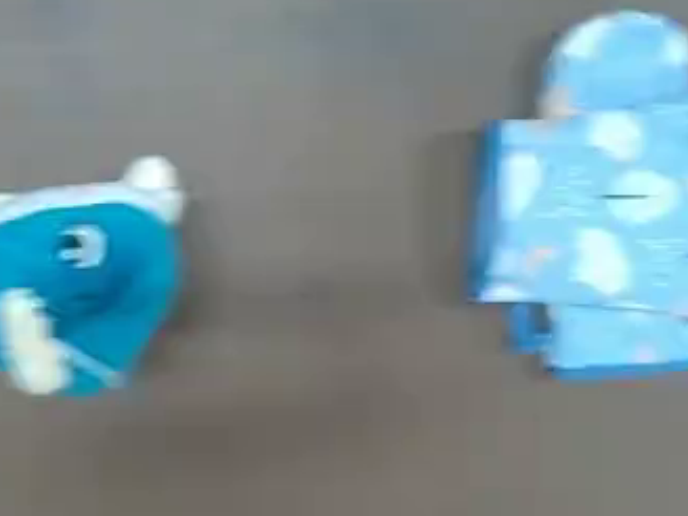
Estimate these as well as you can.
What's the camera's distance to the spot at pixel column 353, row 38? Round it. approximately 59 cm
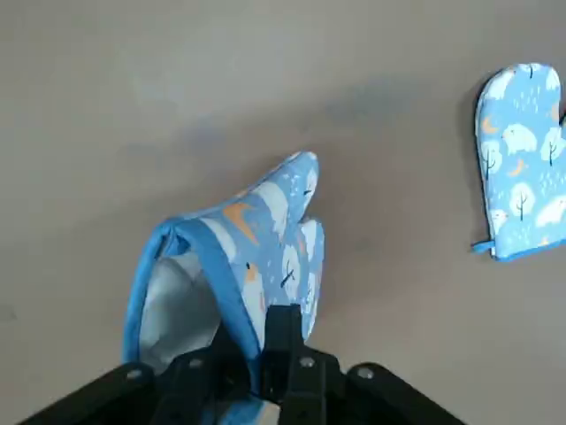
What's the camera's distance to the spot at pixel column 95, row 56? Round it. approximately 37 cm
